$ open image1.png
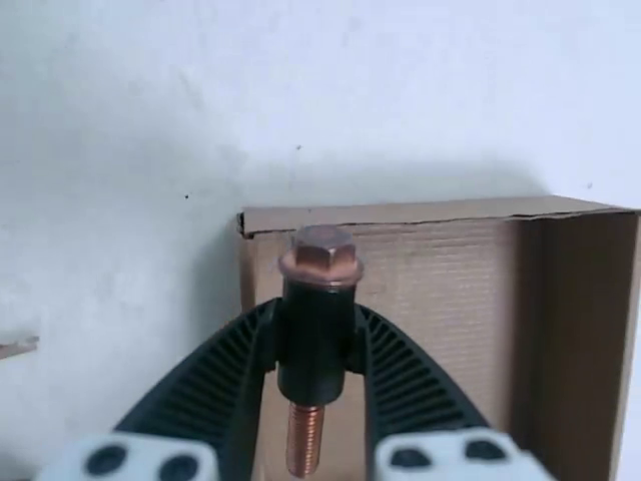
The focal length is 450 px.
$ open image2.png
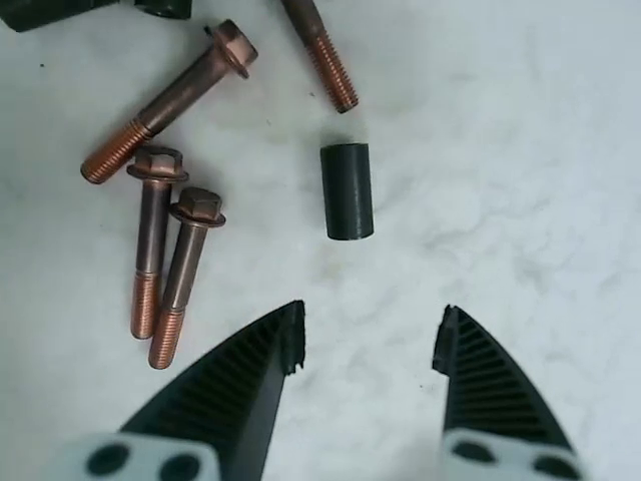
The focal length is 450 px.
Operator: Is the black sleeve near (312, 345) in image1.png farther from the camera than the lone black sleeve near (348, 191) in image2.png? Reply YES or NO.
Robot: NO.
